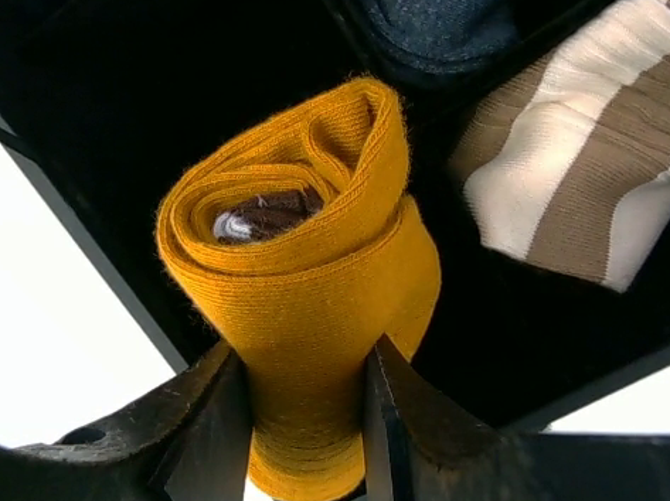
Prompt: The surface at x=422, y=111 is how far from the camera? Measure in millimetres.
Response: About 151 millimeters

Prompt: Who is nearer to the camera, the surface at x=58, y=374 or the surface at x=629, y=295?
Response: The surface at x=629, y=295

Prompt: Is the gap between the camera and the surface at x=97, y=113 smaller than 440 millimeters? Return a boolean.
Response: True

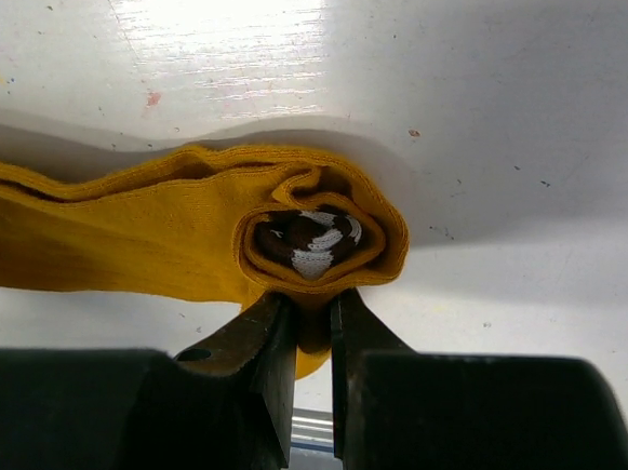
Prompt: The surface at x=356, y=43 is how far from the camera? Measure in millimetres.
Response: About 95 millimeters

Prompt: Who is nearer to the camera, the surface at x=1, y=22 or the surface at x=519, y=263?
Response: The surface at x=1, y=22

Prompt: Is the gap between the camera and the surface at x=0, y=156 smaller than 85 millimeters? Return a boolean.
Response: False

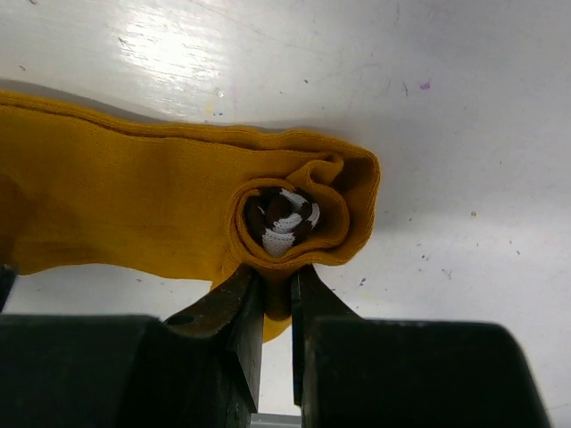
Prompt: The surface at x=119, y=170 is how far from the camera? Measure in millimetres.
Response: About 132 millimeters

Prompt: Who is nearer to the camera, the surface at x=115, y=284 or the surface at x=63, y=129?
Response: The surface at x=63, y=129

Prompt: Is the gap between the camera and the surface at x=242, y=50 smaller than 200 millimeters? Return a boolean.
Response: True

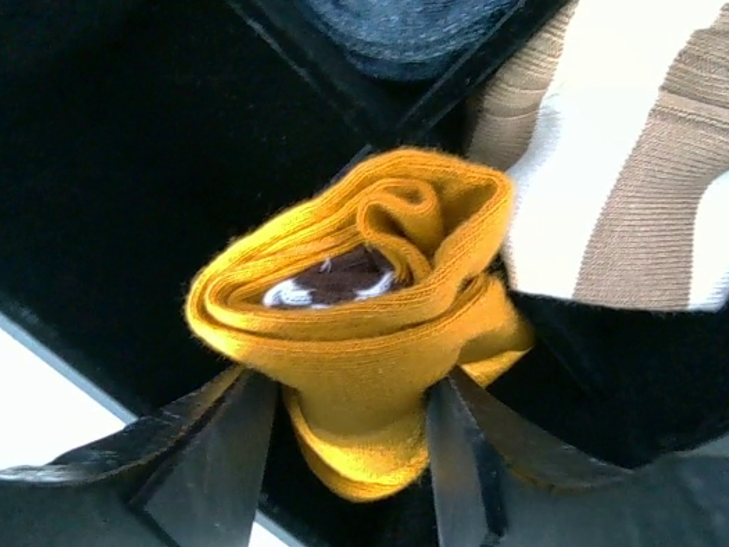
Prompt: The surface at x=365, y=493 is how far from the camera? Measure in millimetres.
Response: About 143 millimeters

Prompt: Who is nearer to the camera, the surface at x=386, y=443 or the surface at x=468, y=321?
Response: The surface at x=468, y=321

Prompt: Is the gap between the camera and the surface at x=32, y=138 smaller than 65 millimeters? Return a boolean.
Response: False

